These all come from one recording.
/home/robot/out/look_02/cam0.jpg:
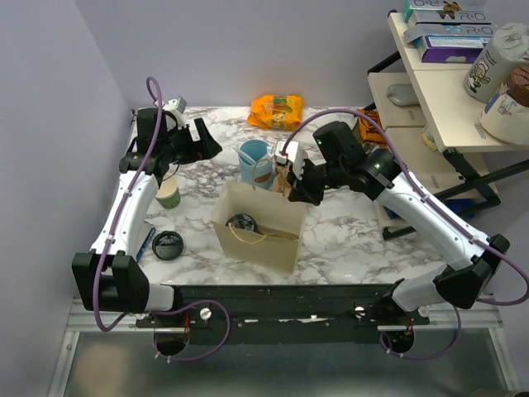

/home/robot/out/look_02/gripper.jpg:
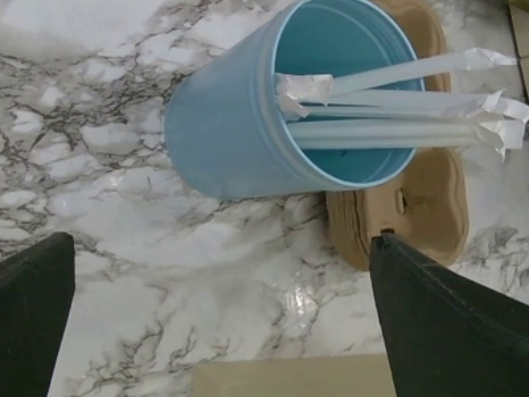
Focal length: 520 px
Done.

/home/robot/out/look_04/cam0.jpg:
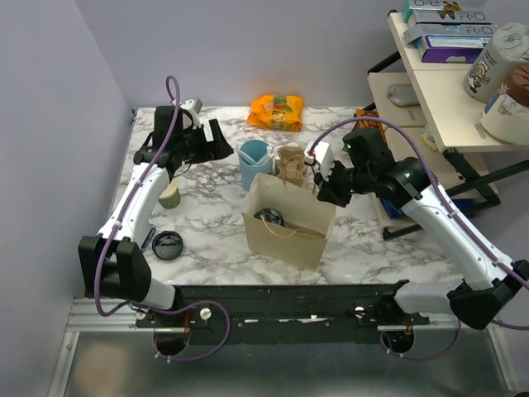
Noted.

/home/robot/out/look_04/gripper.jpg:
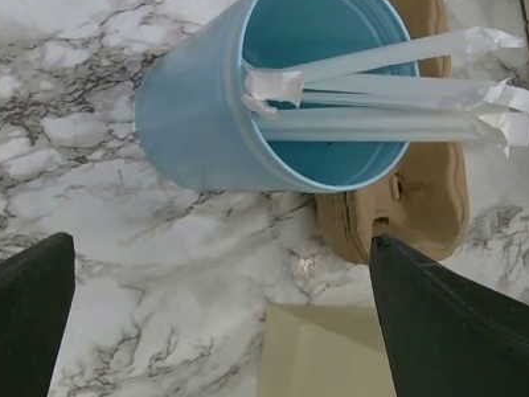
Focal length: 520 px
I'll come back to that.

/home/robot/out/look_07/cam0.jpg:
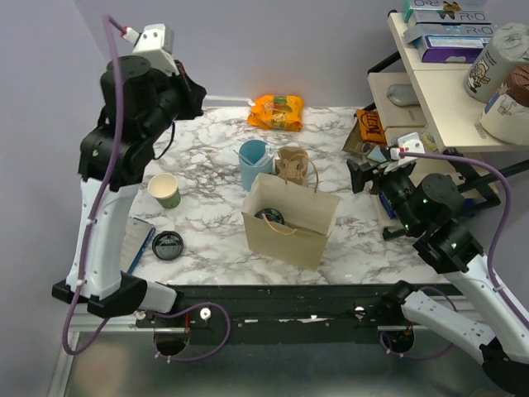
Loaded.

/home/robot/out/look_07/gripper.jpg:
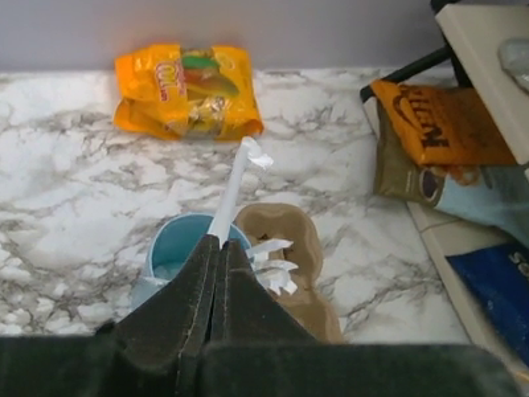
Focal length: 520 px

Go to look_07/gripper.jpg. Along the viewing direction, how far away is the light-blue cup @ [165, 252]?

54.3 cm.

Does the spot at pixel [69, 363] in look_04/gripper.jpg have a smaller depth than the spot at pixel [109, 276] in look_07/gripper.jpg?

Yes.

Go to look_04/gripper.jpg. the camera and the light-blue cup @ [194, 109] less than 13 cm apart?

No.

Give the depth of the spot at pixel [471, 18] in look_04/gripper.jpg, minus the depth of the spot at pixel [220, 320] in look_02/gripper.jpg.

11.0 cm.

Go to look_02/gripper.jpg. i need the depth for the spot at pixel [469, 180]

54.8 cm.

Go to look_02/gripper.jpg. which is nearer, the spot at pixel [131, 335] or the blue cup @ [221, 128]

The blue cup @ [221, 128].

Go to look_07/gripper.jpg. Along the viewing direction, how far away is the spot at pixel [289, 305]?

58.5 cm.

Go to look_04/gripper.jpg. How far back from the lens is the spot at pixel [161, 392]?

36.3 cm.

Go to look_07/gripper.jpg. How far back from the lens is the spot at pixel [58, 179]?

64.4 cm.

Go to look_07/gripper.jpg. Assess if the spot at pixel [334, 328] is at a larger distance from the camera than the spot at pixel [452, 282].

No.

